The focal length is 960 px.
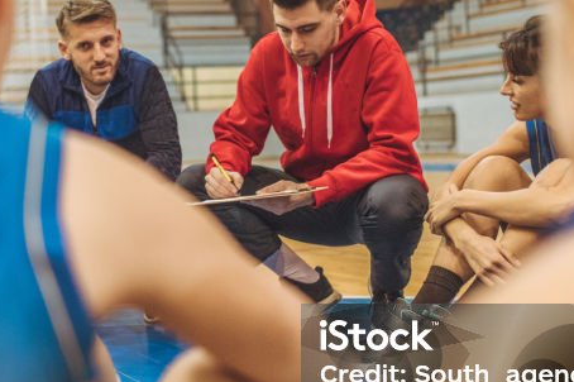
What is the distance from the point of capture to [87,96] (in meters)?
4.04

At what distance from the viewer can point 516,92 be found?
293cm

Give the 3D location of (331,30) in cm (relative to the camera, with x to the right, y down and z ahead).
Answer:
(15, -55, 338)

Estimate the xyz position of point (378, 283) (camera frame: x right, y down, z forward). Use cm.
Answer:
(30, 31, 323)

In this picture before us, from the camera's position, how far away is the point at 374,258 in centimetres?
326

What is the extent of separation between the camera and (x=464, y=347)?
0.87m

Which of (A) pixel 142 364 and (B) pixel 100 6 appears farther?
(B) pixel 100 6

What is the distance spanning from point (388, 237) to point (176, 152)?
1280mm

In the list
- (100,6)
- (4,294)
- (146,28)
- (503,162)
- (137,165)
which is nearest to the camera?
(4,294)

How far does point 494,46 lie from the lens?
13.7 metres

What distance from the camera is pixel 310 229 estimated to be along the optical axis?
3.46 meters

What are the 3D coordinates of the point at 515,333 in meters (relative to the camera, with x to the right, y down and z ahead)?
(0.13, 0.08, 0.55)

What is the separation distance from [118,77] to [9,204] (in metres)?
3.46

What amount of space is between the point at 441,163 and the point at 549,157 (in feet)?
25.1

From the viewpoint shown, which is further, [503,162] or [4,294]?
[503,162]

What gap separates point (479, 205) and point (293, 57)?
3.26 ft

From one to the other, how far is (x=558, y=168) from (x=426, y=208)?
1.87ft

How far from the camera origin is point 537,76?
2934 millimetres

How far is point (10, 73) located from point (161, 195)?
880 cm

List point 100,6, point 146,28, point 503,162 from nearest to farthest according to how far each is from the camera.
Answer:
point 503,162
point 100,6
point 146,28

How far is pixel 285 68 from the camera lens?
3646 mm

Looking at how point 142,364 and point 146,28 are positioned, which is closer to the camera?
point 142,364

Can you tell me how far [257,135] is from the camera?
3.78 m
